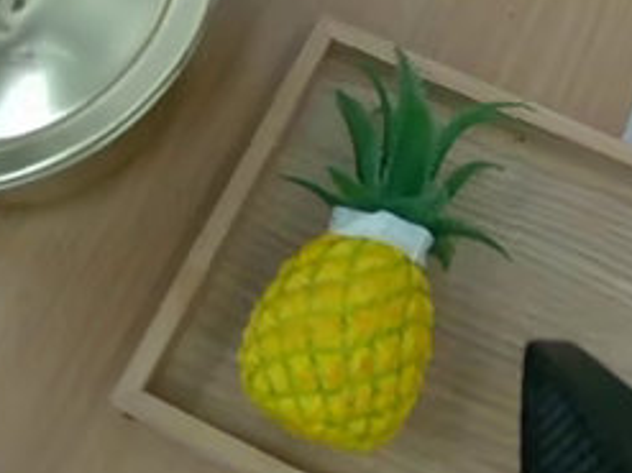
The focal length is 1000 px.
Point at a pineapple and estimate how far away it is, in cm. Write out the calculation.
Pixel: (339, 333)
Opposite edges: (282, 426), (449, 121)
Apparent span = √((449 − 282)² + (426 − 121)²) = 348 px
Real span ≈ 11.1 cm
Depth = focal length × real span ÷ apparent span = 1000 × 11.1 ÷ 348 = 31.9 cm
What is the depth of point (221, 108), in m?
0.392
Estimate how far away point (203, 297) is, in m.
0.352
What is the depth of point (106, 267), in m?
0.367
